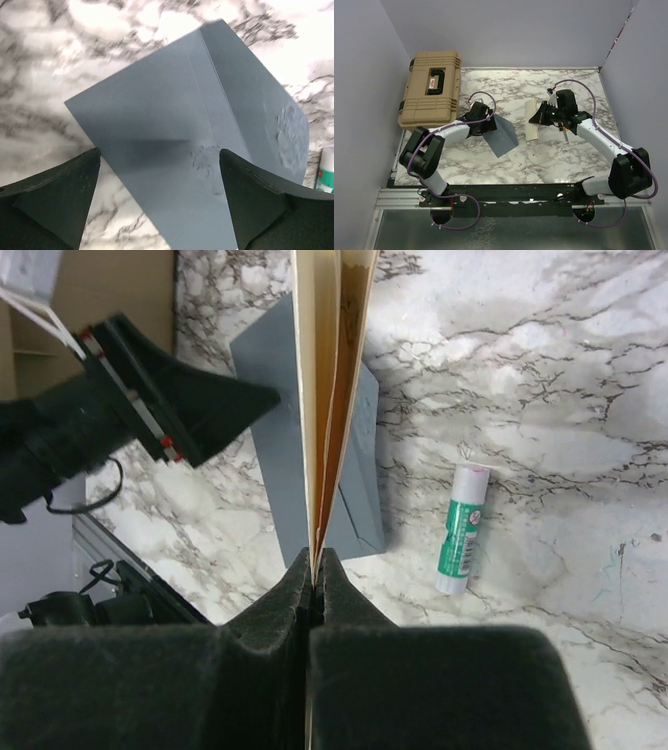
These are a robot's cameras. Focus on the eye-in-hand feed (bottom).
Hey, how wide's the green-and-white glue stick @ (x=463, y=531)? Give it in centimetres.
I'd say 1.9 cm.
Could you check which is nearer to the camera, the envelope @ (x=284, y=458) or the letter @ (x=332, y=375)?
The letter.
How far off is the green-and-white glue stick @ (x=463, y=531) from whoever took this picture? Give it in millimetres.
245 mm from the camera.
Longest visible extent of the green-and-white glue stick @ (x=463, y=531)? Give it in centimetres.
That's around 8.2 cm.
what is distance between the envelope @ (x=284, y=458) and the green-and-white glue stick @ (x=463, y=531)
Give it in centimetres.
Approximately 17.6 cm.
